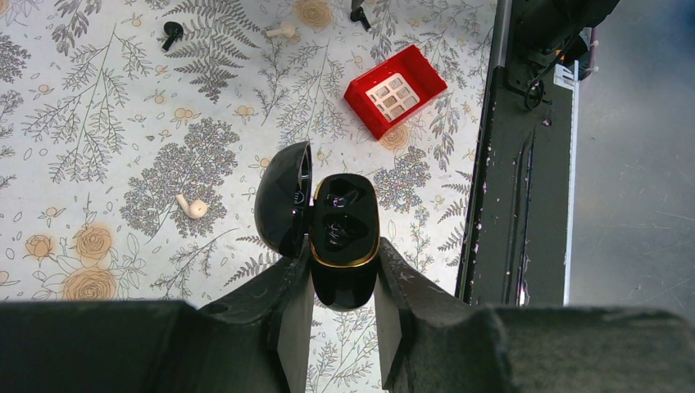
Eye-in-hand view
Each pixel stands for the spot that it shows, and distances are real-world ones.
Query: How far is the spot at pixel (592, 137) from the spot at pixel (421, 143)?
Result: 257mm
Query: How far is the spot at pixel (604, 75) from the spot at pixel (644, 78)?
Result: 80mm
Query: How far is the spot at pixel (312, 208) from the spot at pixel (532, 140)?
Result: 416mm
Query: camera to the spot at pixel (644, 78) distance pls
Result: 533mm
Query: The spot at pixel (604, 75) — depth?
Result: 512mm
